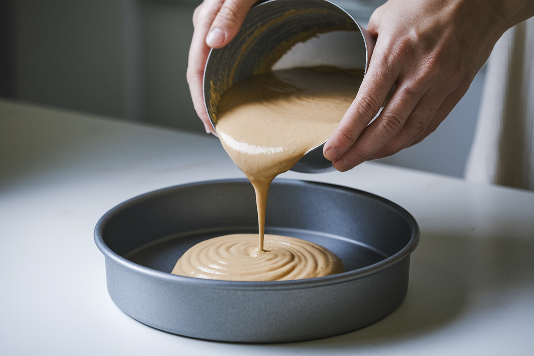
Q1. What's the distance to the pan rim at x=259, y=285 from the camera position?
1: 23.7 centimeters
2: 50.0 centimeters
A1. 2

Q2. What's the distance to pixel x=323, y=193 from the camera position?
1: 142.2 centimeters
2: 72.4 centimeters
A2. 2

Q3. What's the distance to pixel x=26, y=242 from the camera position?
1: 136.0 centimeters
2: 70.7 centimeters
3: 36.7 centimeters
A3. 2

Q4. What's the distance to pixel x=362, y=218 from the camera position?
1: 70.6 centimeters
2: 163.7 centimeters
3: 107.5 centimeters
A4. 1

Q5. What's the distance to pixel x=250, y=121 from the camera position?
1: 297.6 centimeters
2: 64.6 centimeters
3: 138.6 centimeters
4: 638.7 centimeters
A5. 2

